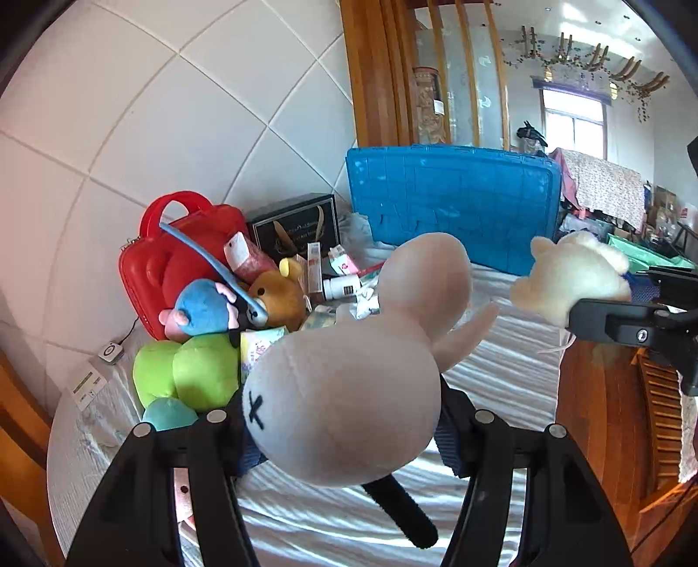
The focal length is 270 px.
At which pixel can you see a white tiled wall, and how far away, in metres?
(152, 109), 0.420 metres

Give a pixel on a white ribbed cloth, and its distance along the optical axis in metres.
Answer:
(501, 371), 0.354 metres

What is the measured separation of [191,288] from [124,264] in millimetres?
175

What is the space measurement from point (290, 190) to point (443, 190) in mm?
559

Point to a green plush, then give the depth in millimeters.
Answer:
(187, 371), 305 millimeters

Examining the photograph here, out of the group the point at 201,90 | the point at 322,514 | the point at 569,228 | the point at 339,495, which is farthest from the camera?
the point at 569,228

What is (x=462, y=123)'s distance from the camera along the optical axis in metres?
1.444

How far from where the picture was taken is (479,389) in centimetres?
33.6

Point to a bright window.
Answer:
(573, 127)

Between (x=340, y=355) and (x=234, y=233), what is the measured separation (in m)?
0.510

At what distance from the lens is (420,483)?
237mm

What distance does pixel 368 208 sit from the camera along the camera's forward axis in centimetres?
73.4

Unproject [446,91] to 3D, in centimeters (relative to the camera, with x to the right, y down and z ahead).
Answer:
(67.2, -139.2, 134.5)

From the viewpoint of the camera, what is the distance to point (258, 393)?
6.3 centimetres

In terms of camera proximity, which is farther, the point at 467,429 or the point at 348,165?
the point at 348,165

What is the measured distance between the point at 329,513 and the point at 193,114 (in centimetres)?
88.8

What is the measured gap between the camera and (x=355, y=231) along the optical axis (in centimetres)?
91.4

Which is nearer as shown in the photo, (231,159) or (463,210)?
(463,210)

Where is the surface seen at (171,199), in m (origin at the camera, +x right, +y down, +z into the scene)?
(-0.335, -0.181, 0.406)

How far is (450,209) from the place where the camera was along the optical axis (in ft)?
1.862

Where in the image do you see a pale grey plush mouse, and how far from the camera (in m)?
[349,393], 0.059 m

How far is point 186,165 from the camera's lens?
0.567 m
